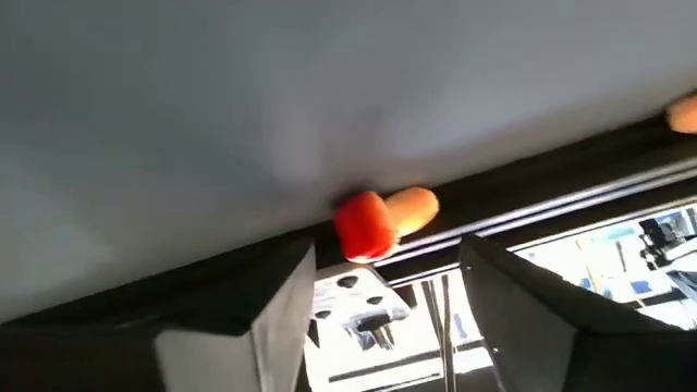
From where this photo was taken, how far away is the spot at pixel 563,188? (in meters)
0.124 metres.
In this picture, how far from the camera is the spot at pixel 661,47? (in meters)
0.091 metres.
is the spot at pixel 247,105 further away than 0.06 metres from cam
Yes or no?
Yes.
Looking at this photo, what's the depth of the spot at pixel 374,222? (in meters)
0.113 metres.
